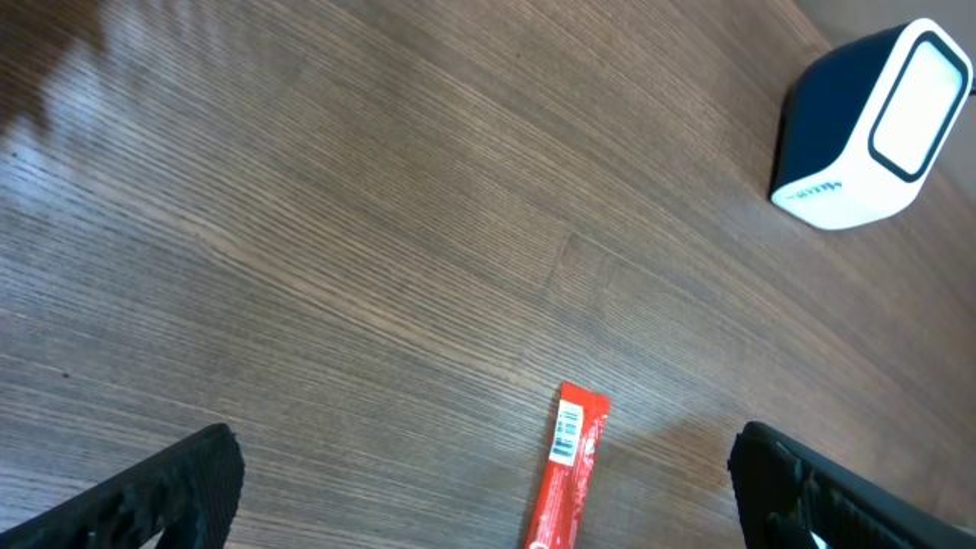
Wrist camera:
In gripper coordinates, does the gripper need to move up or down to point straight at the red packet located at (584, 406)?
Down.
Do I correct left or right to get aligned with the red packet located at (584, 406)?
Right.
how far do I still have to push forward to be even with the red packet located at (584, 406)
152 millimeters.
